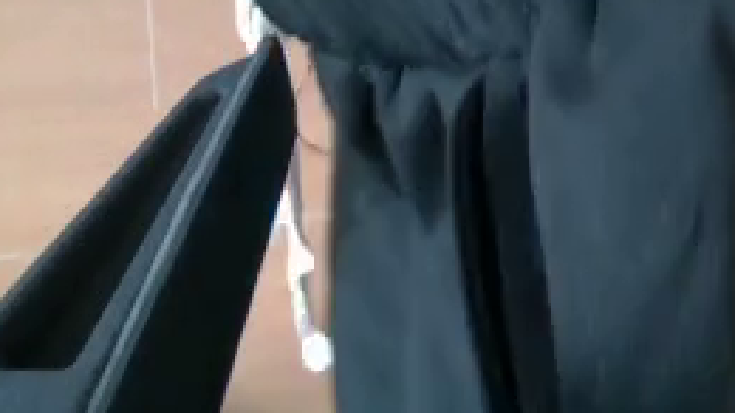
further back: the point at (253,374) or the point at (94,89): the point at (94,89)
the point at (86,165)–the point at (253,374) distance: 0.44 m
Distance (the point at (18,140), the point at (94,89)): 0.14 m
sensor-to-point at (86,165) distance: 1.52 m
